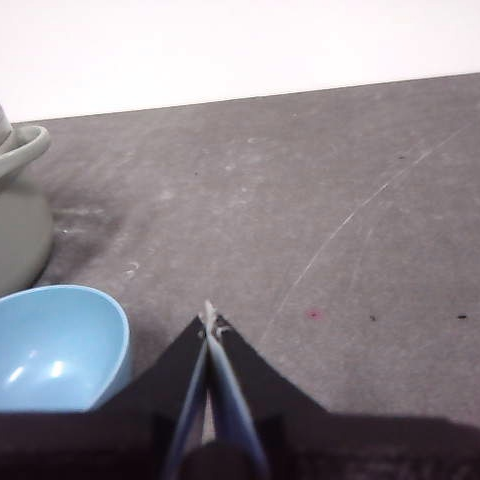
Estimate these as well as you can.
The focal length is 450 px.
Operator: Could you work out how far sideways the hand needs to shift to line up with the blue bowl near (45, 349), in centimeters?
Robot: left 10.4
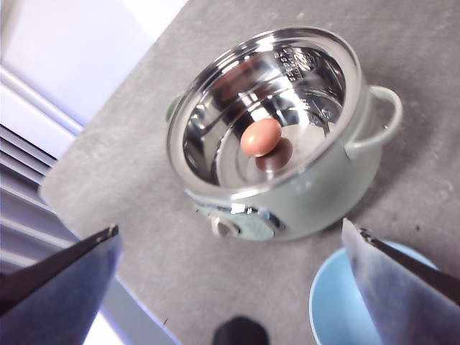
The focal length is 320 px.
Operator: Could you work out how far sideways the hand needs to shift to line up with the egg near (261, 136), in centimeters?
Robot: right 3.3
